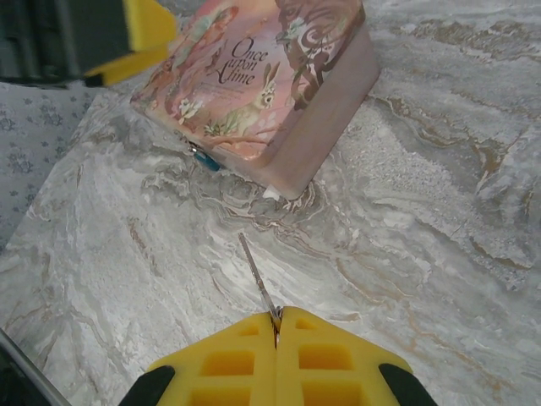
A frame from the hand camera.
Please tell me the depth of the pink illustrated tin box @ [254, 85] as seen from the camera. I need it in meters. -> About 0.307 m.
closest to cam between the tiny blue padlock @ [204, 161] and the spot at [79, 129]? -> The tiny blue padlock @ [204, 161] is closest.
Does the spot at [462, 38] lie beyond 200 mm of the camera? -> yes
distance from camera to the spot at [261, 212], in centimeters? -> Its depth is about 35.1 cm.
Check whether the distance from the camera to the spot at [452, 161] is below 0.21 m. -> no
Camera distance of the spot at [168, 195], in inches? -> Looks like 17.2 in.
